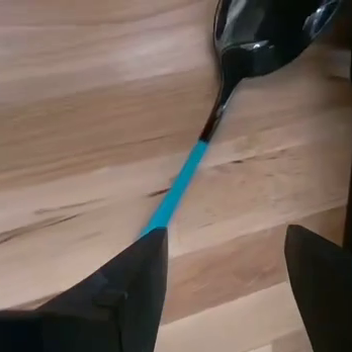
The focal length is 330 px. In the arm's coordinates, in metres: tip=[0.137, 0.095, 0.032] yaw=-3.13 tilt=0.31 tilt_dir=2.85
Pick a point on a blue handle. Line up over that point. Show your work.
Blue handle: at (180, 187)
Going straight down, the gripper lands at: (189, 181)
Error right in the image: about -0.004 m
Error up in the image: about -0.003 m
Image right, in the arm's axes = (cos(yaw), sin(yaw)) = (cos(-3.13), sin(-3.13)) = (-1.000, -0.012)
Image up, in the arm's axes = (-sin(yaw), cos(yaw)) = (0.012, -1.000)
Move = error right * image right + error up * image up = -0.004 * (-1.000, -0.012) + (-0.003) * (0.012, -1.000) = (0.004, 0.003) m
Goal = tip + move = (0.137, 0.095) + (0.004, 0.003) = (0.141, 0.098) m
Length of the move = sqrt(0.004^2 + 0.003^2) = 0.005 m
Lined up before moving (within 0.02 m)? 0.005 < 0.02, so yes
